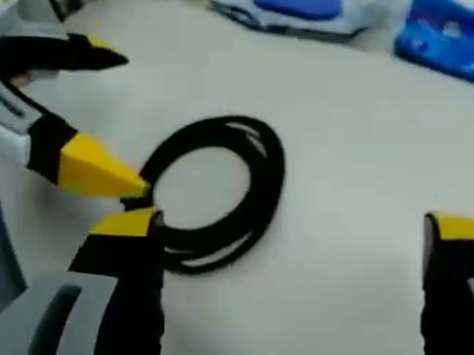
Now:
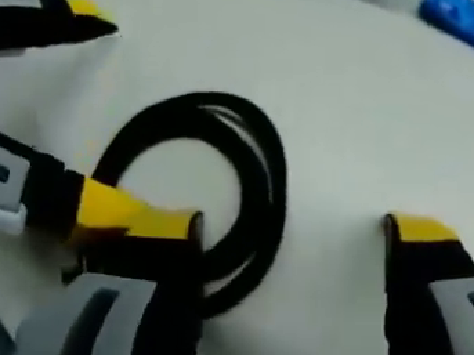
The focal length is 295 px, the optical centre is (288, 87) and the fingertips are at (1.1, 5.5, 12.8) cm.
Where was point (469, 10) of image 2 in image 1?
[437, 42]
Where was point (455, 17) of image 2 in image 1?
[424, 50]
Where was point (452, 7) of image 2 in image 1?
[422, 42]
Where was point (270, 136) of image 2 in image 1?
[270, 142]
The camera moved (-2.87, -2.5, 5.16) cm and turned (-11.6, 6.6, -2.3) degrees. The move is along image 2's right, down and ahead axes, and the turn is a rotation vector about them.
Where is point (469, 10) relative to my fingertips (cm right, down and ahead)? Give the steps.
In image 1: (437, 42)
Lens distortion: too large to triangulate
Estimated depth ≈ 19.0 cm
Right of the camera ≈ 13.9 cm
Down from the camera ≈ -6.0 cm
From the fingertips = (right, down, depth) − fingertips = (13.9, -6.0, 19.0) − (1.1, 5.5, 12.8) = (12.8, -11.5, 6.2) cm
If I closed now, would that point be between the fingertips? no
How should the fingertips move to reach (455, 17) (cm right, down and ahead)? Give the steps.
In image 1: (424, 50)
Lens distortion: too large to triangulate
Estimated depth ≈ 18.7 cm
Right of the camera ≈ 12.3 cm
Down from the camera ≈ -5.2 cm
From the fingertips = (right, down, depth) − fingertips = (12.3, -5.2, 18.7) − (1.1, 5.5, 12.8) = (11.2, -10.7, 5.9) cm
If I closed now, would that point be between the fingertips? no
